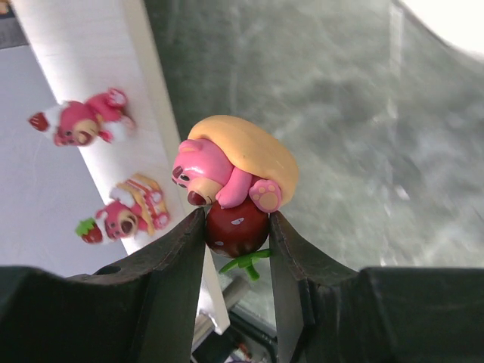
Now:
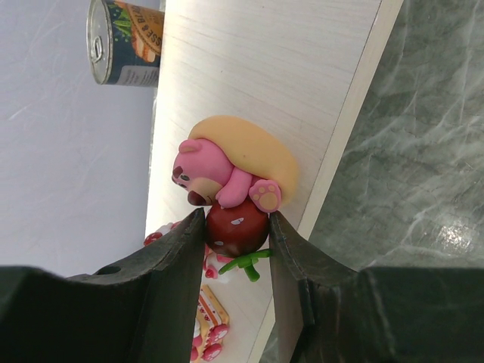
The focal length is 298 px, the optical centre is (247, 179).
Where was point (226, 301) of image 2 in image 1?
[149, 171]
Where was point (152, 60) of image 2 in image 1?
[5, 10]
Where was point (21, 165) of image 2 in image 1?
out of view
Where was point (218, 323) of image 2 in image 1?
[149, 189]
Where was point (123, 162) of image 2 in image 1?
[64, 147]
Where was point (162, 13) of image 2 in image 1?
out of view
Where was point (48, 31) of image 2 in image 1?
out of view
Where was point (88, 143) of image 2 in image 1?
[20, 139]
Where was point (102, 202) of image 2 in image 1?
[64, 190]
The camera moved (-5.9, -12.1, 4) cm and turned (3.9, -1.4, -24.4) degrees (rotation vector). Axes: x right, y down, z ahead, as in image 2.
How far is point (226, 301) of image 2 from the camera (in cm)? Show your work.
Same point in image 1: (149, 171)
Lens distortion: small
Corrected for the turn = (149, 171) rotated by (-3.9, 1.4, 24.4) degrees = (165, 153)
Disparity in y = 153 − 301 = -148 px
Pixels from centre = 153 − 179 = -26 px
Depth = (focal length × move down − pixels from centre × move ahead) / disparity = (298 × (-12.1) − (-26) × 4) / (-148) = (-3605.8 − (-104)) / (-148) = -3501.8 / (-148) = 23.7 cm
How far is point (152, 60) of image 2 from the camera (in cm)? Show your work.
Same point in image 1: (5, 10)
Lens distortion: small
Corrected for the turn = (5, 10) rotated by (-3.9, 1.4, 24.4) degrees = (108, -39)
Disparity in y = -39 − 60 = -99 px
Pixels from centre = -39 − 179 = -218 px
Depth = (focal length × move down − pixels from centre × move ahead) / disparity = (298 × (-12.1) − (-218) × 4) / (-99) = (-3605.8 − (-872)) / (-99) = -2733.8 / (-99) = 27.6 cm
